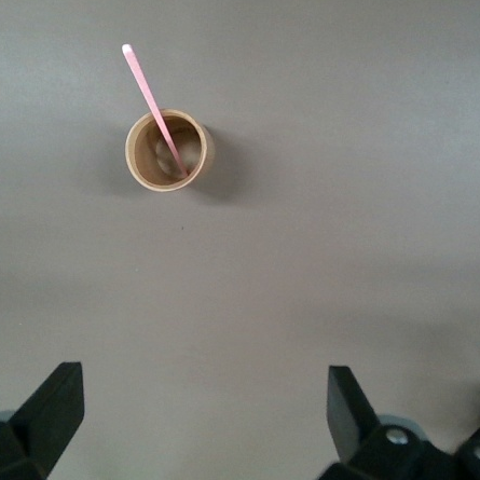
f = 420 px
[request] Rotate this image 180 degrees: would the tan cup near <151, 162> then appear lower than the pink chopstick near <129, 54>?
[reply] no
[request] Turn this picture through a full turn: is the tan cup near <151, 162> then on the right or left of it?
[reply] left
